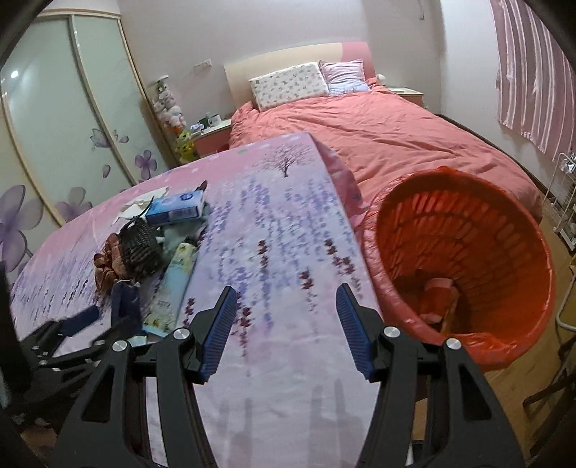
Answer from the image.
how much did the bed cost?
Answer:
Can't tell from the photo.
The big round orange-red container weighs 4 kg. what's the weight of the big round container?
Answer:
4 kg
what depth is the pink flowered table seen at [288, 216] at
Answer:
approximately 25.9 centimeters
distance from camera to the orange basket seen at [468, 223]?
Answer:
approximately 28.6 centimeters
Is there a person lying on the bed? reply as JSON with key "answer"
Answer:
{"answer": "no"}
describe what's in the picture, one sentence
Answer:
A bedroom with a bed under a coral cover, a table with a floral cloth holding various small items, and a big round orange-red container, with black gripper parts in the foreground.
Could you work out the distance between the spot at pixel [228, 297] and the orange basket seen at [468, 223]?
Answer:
approximately 38.4 centimeters
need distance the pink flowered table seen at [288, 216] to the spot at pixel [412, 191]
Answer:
approximately 19.1 centimeters
